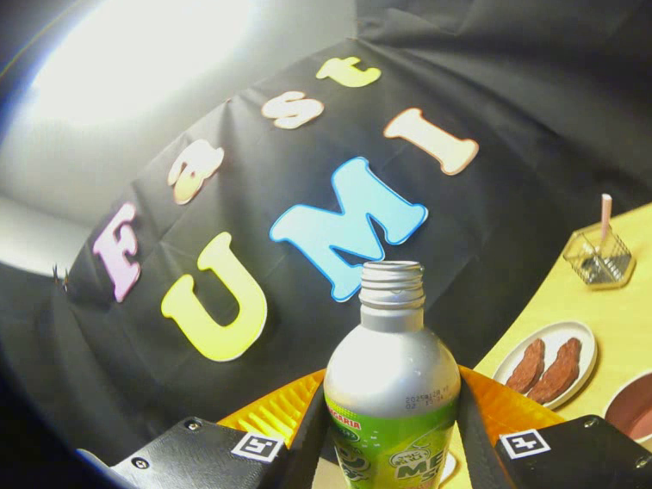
Depth of the spot at x=588, y=409 minus depth of the spot at x=269, y=442? I need it in millimeters. Leave out the unit.
95
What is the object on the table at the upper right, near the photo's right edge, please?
A small wire holder with a pink stick in it.
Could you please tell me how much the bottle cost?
I'm afraid the photo can't tell me what the bottle cost.
What's the distance to the black cloth wall at x=524, y=68 from the camera position? I need it in millimeters. Leave out the unit.
622
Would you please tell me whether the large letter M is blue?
Yes, the large letter M is blue.
